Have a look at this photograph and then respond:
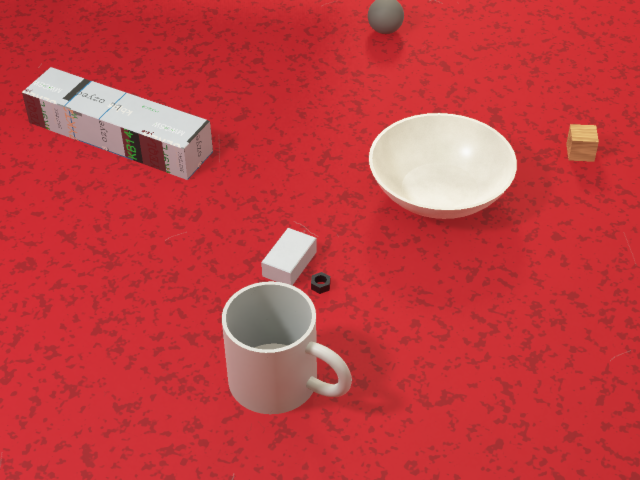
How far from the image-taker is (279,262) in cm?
96.6

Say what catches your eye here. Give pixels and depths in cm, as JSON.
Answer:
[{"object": "bowl", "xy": [442, 164], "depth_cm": 107.7}, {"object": "mug", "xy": [280, 368], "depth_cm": 83.9}]

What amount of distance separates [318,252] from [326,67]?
275 mm

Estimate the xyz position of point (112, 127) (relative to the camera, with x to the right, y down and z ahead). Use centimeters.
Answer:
(-19.8, -10.7, 107.2)

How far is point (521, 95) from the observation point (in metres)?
1.158

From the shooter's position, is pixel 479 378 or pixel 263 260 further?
pixel 263 260

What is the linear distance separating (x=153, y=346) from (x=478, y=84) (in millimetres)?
462

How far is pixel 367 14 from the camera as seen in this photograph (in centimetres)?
126.5

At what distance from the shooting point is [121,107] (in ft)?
3.561

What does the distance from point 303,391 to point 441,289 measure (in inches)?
6.63

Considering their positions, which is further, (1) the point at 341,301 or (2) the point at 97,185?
(2) the point at 97,185

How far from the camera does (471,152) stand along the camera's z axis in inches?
42.18

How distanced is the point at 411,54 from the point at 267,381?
1.621 ft

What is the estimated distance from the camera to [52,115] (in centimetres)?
110.5

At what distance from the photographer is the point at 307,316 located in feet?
2.862

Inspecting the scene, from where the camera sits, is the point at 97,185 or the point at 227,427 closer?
the point at 227,427

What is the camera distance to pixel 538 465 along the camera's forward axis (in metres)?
0.842

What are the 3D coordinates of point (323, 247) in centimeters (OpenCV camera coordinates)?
(0.3, 0.7, 100.5)
